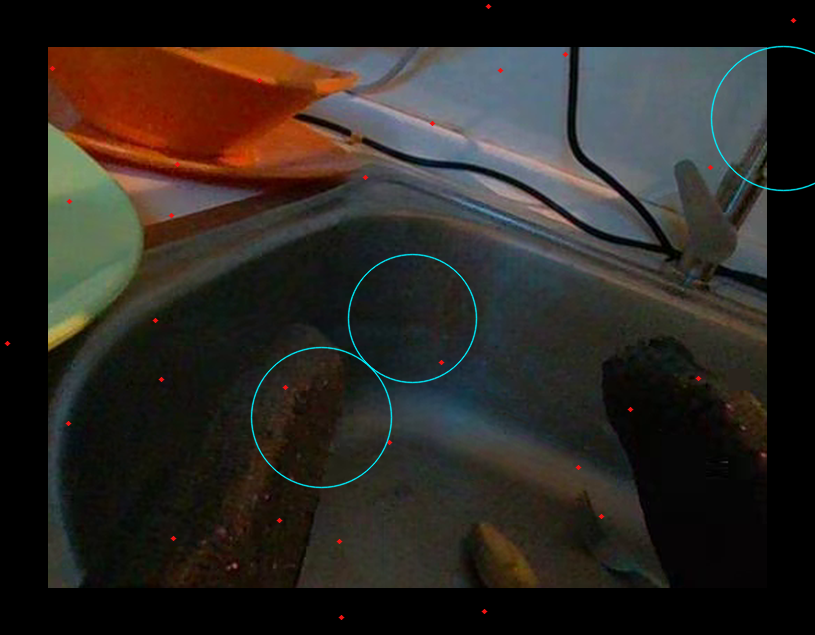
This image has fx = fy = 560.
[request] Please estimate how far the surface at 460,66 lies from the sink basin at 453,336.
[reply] 23.1 centimetres
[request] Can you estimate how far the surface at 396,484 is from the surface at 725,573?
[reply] 33.8 centimetres
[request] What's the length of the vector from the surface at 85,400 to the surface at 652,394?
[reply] 13.4 centimetres
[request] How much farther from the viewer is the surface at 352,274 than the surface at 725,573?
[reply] 28.7 centimetres
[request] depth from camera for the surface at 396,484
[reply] 38.9 centimetres
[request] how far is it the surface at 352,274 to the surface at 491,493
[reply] 19.2 centimetres
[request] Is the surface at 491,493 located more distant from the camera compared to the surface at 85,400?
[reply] Yes
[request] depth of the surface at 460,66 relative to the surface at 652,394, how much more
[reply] 37.9 centimetres
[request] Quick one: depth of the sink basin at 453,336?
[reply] 42.1 centimetres
